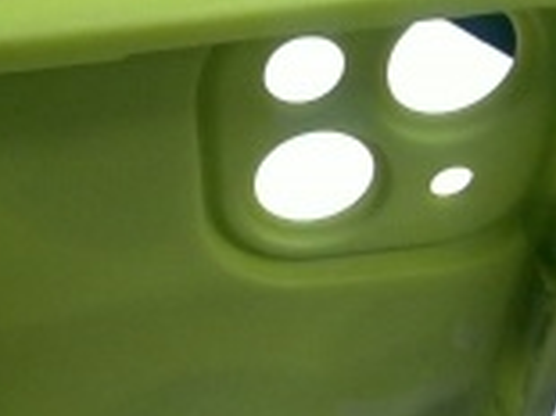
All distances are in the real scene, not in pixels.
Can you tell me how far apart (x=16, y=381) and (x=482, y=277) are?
0.051 meters

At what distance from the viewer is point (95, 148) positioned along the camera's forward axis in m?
0.069

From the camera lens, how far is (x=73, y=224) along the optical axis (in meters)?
0.073

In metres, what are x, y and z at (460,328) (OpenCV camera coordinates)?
(0.019, 0.013, 0.091)

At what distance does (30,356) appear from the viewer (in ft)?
0.272

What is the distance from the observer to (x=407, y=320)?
0.291 ft

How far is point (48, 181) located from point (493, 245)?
4.6cm

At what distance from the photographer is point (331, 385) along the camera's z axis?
93 mm

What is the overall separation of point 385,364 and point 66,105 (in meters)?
0.048

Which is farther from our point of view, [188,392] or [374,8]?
[188,392]

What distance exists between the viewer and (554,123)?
79mm

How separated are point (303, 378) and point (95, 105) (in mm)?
42

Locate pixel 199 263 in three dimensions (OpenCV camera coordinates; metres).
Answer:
(-0.008, 0.006, 0.079)

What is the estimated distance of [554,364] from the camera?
3.44 inches

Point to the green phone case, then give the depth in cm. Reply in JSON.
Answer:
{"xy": [227, 295], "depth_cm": 8.2}

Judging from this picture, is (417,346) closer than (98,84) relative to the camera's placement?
No

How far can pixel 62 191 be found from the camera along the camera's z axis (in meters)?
0.071
